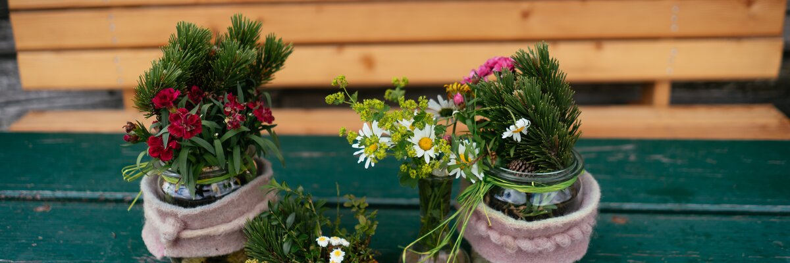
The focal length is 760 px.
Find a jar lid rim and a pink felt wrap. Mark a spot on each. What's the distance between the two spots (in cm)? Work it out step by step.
Jar lid rim: pixel (541, 176), depth ≈ 64.6 cm
Pink felt wrap: pixel (201, 219), depth ≈ 67.9 cm
Gap across the image ≈ 30.1 cm
Depth gap = 67.9 - 64.6 = 3.3 cm
Straight-line distance = √(gap across the image² + depth gap²) = √(30.1² + 3.3²) = 30.3 cm
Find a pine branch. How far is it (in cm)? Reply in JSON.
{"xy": [534, 106], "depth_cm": 63.6}
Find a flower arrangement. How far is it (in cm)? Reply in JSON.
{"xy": [208, 103], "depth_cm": 67.9}
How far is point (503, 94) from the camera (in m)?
0.651
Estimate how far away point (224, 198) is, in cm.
68.2
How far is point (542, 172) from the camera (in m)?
0.655
